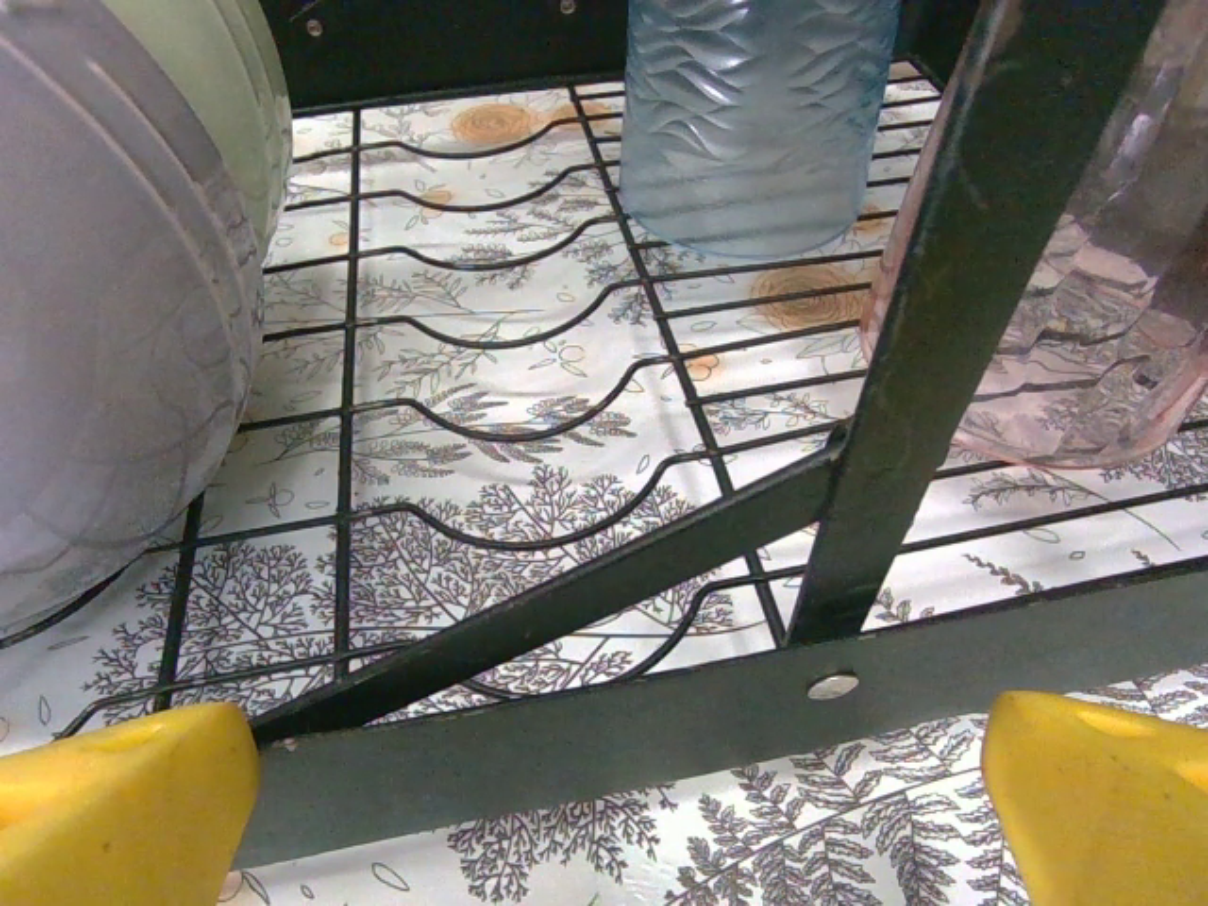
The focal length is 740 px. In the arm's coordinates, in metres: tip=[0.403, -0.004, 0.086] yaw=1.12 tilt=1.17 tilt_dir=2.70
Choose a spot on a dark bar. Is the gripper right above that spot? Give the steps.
Dark bar: at (1050, 61)
Spot straight below the gripper: (628, 867)
Error right in the picture ≈ 0.035 m
Error up in the picture ≈ 0.020 m
Picture right, in the arm's axes = (cos(yaw), sin(yaw)) = (cos(1.12), sin(1.12)) = (0.436, 0.900)
Picture up, in the arm's axes = (-sin(yaw), cos(yaw)) = (-0.900, 0.436)
Move = error right · picture right + error up · picture up = 0.035 · (0.436, 0.900) + 0.020 · (-0.900, 0.436) = (-0.003, 0.040) m
New position = tip + move = (0.403, -0.004) + (-0.003, 0.040) = (0.400, 0.036) m
Length of the move = √((-0.003)² + 0.040²) = 0.040 m
Lined up (within 0.02 m)? 0.040 ≥ 0.02, so no
